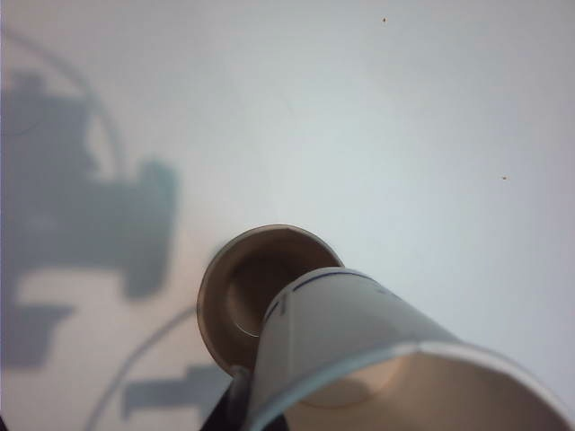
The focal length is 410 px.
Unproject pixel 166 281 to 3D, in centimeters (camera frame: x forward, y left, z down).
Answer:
(28.1, 8.7, 4.6)

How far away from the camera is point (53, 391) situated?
0.851ft

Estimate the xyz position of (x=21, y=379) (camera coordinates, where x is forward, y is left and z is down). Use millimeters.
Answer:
(257, 171, 104)

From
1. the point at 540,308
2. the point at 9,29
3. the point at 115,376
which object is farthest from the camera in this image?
the point at 540,308

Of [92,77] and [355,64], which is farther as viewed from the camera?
[355,64]

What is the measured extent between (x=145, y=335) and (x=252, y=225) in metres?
0.103

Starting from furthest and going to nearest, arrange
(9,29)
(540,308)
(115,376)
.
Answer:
(540,308) → (9,29) → (115,376)

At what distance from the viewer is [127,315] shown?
0.274 meters

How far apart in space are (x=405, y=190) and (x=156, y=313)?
20.5cm

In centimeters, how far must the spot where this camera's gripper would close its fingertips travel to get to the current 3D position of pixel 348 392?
7.8

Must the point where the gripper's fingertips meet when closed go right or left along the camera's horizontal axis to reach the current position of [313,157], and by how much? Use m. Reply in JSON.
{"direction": "right", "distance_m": 0.025}

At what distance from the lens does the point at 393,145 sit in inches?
12.85

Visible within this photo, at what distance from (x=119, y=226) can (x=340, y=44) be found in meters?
0.221

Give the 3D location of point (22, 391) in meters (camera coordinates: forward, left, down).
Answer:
(0.256, 0.170, 0.112)

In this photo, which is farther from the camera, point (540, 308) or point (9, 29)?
point (540, 308)

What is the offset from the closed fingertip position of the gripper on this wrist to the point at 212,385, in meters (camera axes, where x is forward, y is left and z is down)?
(0.180, 0.045, 0.078)

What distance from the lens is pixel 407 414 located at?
150 millimetres

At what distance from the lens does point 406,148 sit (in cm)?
32.8

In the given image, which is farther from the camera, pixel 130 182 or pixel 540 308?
pixel 540 308

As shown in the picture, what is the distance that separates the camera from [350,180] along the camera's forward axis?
31.6cm

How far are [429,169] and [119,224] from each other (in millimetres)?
237

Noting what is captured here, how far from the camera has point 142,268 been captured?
280mm

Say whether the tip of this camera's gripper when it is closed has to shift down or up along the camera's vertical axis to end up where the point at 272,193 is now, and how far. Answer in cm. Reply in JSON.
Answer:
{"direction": "up", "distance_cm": 5.3}

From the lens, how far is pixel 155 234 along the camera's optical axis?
28.5cm

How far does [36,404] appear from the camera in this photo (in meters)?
0.256

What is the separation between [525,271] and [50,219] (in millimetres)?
354

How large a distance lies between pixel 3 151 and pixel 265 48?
0.200 metres
